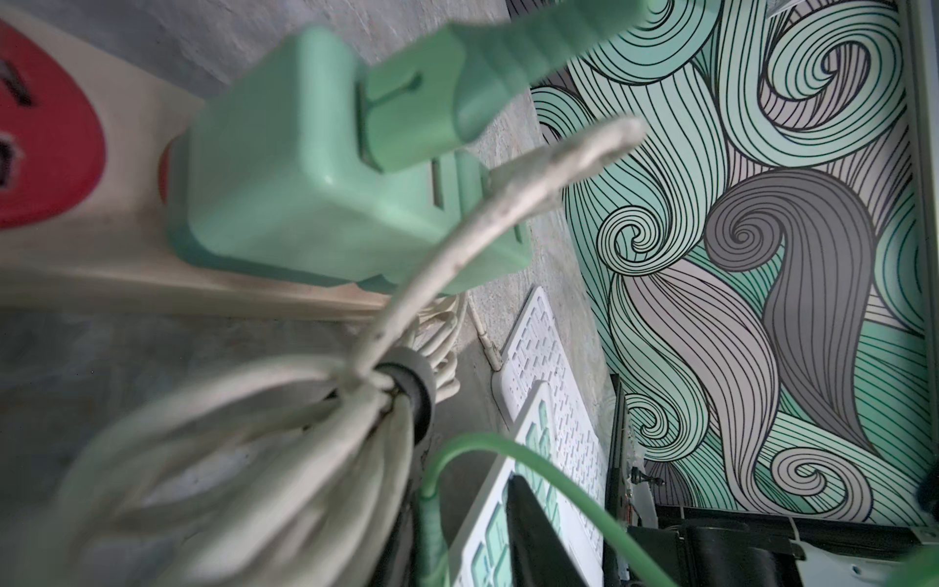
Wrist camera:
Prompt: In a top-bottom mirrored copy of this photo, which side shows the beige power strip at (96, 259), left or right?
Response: left

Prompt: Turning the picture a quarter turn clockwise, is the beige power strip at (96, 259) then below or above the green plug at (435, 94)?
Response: above

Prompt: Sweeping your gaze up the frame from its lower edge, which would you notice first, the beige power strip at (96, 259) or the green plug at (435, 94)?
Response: the beige power strip

